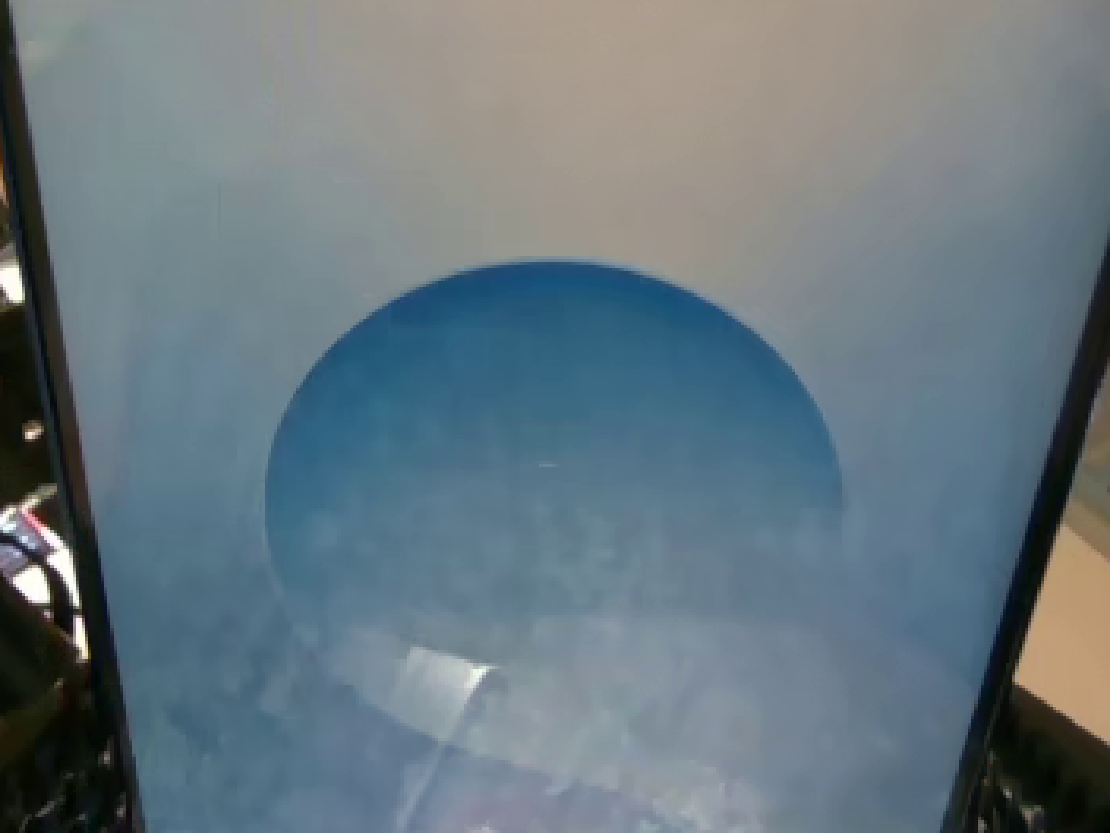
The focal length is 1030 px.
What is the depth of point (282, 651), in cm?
8.5
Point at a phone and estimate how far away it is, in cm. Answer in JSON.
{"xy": [584, 134], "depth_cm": 6.8}
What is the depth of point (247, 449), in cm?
7.8
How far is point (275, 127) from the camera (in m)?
0.069
